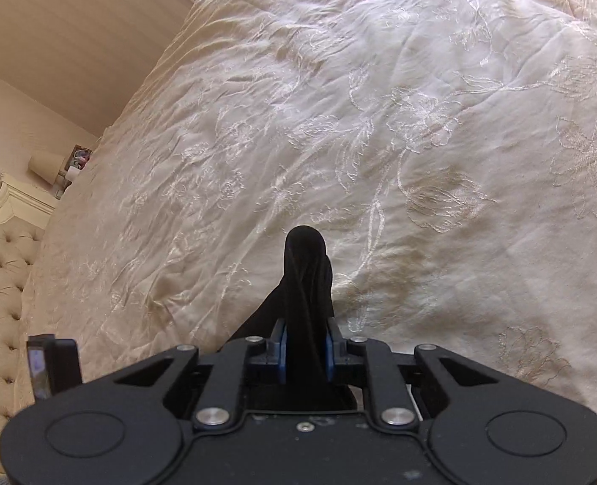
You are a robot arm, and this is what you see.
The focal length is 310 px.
Tell me which of the spot at pixel x=159, y=338 and the spot at pixel x=430, y=51 is more distant from the lens. Return JSON.
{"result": "spot at pixel x=159, y=338"}

In this picture, how far from the camera is the spot at pixel x=148, y=116 in inches? Return JSON.
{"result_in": 36.1}

Could you estimate how far the spot at pixel x=530, y=463 is from the camera in inches? Return JSON.
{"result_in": 1.3}

I want to know how far the spot at pixel x=544, y=72 is from the camera. [inches] Return JSON.
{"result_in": 6.9}

